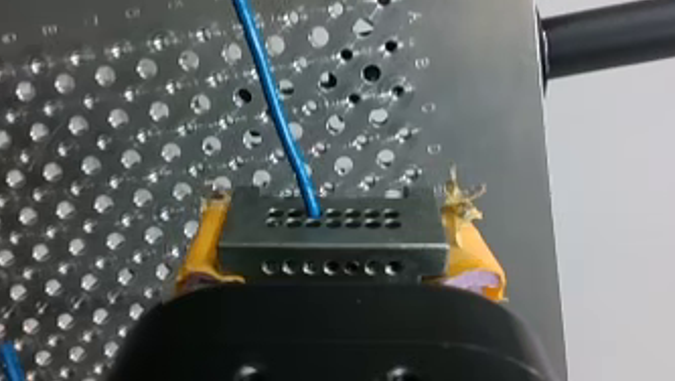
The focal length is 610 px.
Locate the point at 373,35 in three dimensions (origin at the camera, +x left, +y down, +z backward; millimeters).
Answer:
(-16, -69, -269)

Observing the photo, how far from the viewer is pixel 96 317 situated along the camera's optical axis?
32.2 cm

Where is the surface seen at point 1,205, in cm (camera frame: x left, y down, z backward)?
(16.9, 0.8, -30.5)

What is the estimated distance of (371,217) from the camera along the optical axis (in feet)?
0.380

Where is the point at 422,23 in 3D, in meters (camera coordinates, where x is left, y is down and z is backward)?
(-0.037, -0.073, -0.266)

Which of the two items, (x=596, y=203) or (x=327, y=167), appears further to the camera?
(x=596, y=203)

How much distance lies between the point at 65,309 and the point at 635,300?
1.017 feet

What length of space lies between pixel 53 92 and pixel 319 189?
133 millimetres

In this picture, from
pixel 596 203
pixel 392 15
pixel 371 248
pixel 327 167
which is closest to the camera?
pixel 371 248

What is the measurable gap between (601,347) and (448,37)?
204mm

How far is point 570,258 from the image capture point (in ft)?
1.096

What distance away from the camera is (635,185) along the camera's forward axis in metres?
0.321

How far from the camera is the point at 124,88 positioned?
28.2 cm

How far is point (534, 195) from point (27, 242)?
0.831 feet

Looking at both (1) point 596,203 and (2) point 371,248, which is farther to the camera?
(1) point 596,203

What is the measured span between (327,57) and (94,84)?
110 mm

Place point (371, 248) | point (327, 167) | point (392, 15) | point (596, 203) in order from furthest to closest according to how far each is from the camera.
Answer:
point (596, 203) > point (327, 167) > point (392, 15) > point (371, 248)

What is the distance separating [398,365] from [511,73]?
22.2 cm

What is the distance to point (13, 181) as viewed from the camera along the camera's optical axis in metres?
0.300

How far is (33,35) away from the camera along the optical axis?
0.908 ft

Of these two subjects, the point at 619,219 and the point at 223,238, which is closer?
the point at 223,238

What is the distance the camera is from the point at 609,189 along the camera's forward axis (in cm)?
32.2

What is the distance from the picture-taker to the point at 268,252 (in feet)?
0.358
